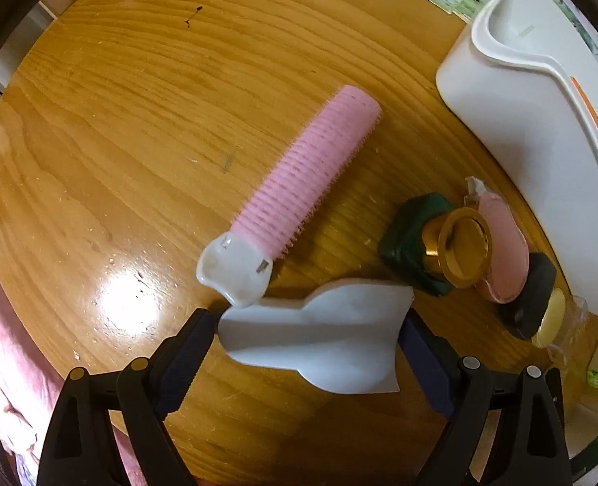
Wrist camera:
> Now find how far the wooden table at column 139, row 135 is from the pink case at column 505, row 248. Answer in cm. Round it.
22
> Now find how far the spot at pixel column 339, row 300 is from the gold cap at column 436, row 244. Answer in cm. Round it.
4
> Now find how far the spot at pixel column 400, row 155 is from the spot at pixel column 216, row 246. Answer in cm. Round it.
10
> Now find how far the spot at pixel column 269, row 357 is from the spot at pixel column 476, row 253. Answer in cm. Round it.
9
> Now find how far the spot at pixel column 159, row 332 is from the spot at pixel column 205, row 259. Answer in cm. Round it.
7
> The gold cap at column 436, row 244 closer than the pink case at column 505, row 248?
Yes.
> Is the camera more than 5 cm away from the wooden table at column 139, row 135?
Yes.
